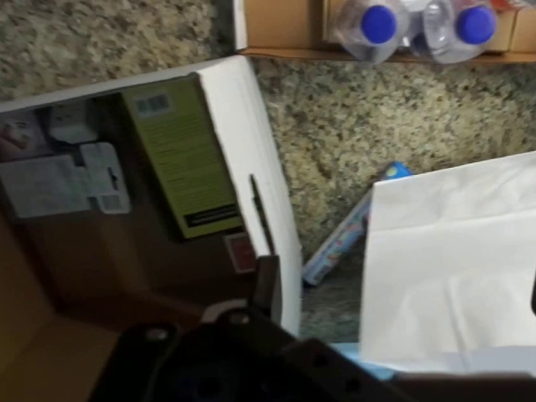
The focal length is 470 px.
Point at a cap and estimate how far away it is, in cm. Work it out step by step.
Location: (378, 24)
Edges: (360, 25), (396, 25)
Size in the image = 396 − 360 = 36 px
Actual size ≈ 3.0 cm
Distance from the camera = focal length × actual size / size in the image = 470 × 3.0 / 36 = 39.2 cm
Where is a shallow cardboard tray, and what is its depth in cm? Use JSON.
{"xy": [288, 29], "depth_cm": 58.2}
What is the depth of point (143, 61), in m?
0.599
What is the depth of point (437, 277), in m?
0.406
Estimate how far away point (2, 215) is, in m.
0.674
